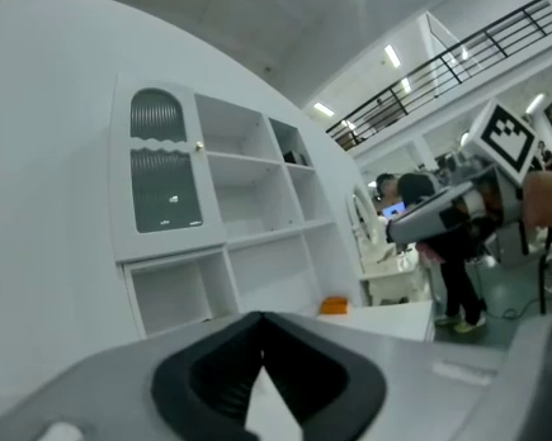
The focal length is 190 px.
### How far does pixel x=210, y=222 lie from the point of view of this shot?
53.0 cm

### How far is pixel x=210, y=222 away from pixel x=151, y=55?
126.0 cm

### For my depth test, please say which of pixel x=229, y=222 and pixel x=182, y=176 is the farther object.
Pixel x=229, y=222

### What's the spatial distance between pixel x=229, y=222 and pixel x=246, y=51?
456.1 cm

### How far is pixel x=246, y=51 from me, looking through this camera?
340.2 cm

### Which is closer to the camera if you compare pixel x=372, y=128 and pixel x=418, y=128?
Pixel x=418, y=128

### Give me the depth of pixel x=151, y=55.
83.8 cm

